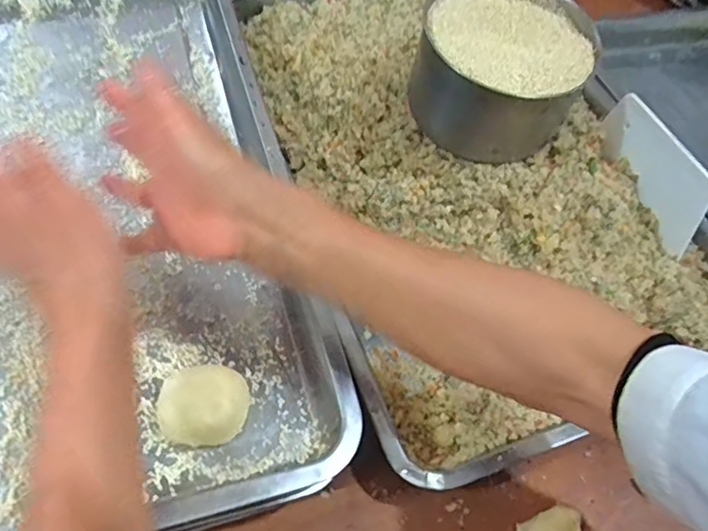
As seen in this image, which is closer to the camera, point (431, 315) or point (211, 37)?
point (431, 315)

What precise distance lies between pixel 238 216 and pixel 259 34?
1.402 feet

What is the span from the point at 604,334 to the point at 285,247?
0.173m

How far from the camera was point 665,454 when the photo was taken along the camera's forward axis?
0.241 m

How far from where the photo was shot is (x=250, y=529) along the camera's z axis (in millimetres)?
377

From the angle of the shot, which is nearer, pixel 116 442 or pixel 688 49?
pixel 116 442

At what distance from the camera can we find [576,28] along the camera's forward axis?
1.474ft

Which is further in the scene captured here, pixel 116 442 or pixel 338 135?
pixel 338 135

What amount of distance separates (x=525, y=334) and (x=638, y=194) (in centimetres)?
27.2

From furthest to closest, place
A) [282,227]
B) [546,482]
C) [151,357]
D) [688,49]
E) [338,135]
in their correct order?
[688,49], [338,135], [546,482], [151,357], [282,227]

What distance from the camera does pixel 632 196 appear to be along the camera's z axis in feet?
1.542

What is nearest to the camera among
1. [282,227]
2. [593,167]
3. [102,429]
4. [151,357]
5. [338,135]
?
[102,429]

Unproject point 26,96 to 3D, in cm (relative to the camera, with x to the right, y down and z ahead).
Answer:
(-30.0, -15.4, 51.4)

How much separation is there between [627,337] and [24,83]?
550mm

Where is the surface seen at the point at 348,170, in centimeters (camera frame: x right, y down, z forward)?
(-0.5, -8.7, 50.9)

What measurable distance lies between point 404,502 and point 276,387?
132 millimetres

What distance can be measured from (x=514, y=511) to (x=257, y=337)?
23.2cm

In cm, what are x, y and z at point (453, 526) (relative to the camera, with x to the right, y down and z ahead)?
(7.3, 19.2, 39.7)

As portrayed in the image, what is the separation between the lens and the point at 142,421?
0.354 m

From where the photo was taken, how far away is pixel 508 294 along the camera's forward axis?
291mm

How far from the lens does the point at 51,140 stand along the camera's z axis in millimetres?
484

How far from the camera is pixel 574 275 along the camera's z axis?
432 mm

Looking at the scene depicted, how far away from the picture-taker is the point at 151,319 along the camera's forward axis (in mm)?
396
